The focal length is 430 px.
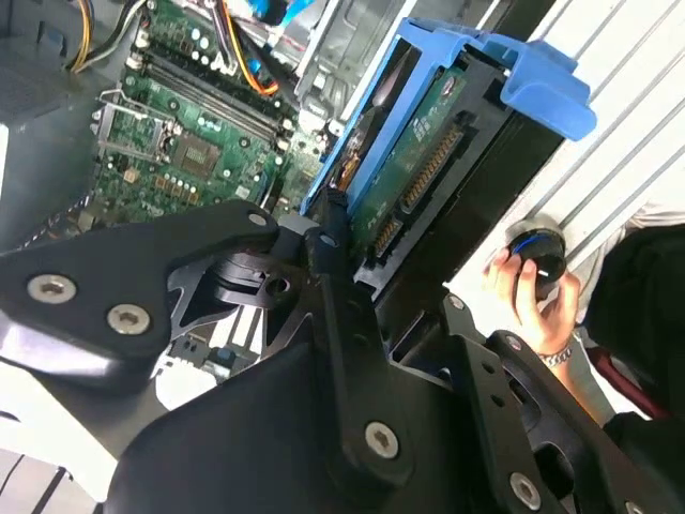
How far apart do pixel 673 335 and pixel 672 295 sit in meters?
0.065

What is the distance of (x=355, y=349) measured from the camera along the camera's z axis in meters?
0.079

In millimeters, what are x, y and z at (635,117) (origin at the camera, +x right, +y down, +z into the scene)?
(293, -137, 417)

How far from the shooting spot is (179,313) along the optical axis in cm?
9.7

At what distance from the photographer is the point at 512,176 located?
0.111 m

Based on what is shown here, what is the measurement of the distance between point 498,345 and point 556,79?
0.068 m

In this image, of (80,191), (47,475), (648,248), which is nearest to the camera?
(80,191)

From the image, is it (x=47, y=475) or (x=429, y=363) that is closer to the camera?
(x=429, y=363)

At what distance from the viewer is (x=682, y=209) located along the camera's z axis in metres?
0.672

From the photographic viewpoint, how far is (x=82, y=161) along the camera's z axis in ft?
1.383

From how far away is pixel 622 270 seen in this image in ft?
2.425

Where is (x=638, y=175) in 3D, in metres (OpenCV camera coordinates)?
(0.318, -0.086, 0.449)

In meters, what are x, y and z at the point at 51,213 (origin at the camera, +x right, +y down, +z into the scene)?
(-0.282, -0.040, 0.410)

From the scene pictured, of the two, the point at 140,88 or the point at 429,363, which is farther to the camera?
the point at 140,88

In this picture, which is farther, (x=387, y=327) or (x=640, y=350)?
(x=640, y=350)

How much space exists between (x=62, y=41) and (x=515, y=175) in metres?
0.449

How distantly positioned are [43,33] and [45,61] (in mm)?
31

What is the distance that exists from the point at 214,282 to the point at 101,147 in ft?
1.336

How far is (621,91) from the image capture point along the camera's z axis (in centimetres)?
40.4

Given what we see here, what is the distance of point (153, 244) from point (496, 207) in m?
0.086

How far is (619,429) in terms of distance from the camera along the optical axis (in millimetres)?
668

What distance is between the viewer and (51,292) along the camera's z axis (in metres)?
0.065

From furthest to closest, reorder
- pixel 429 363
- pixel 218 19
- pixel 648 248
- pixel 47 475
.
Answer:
pixel 47 475
pixel 648 248
pixel 218 19
pixel 429 363
